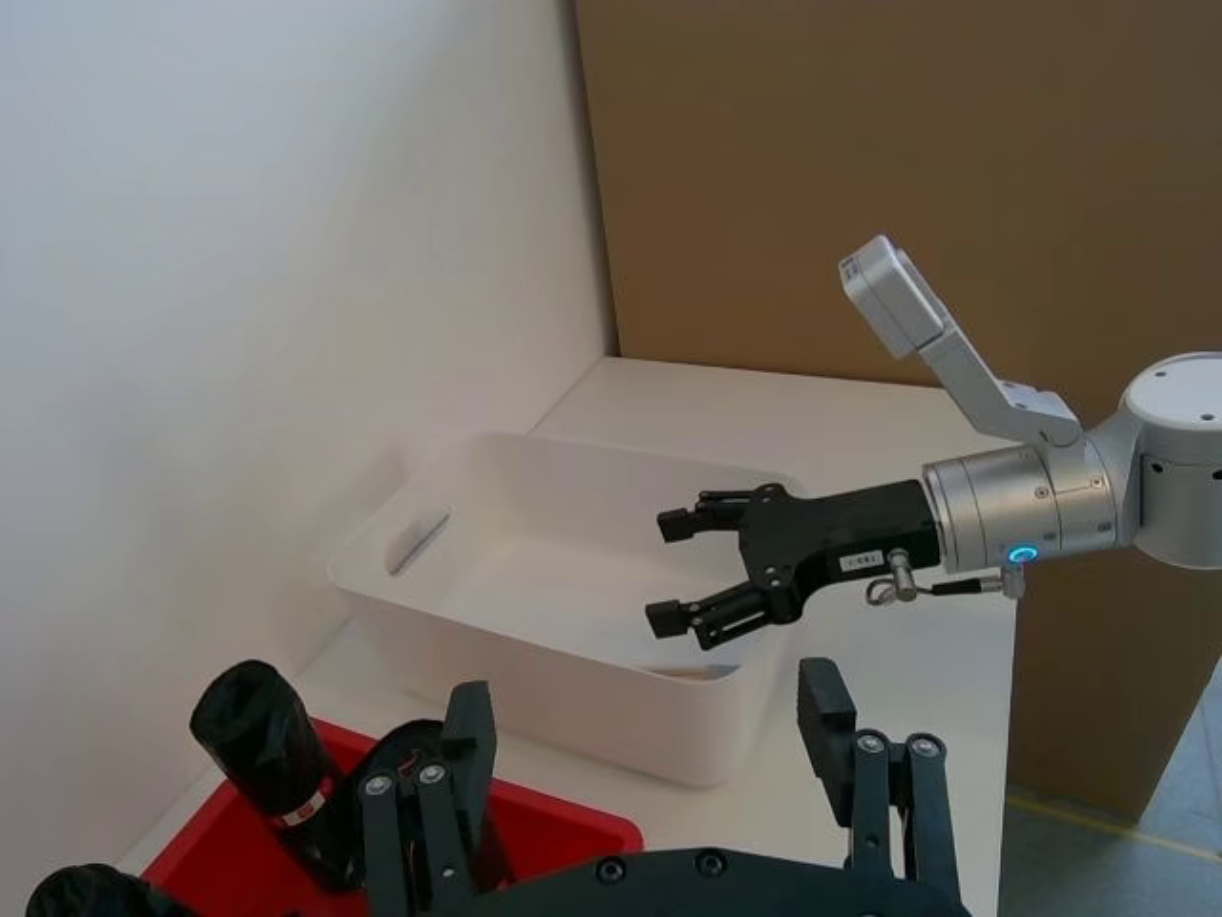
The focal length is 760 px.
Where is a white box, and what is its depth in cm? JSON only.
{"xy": [520, 593], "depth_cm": 62.5}
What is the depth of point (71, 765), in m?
0.435
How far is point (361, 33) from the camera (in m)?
0.552
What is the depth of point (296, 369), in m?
0.548
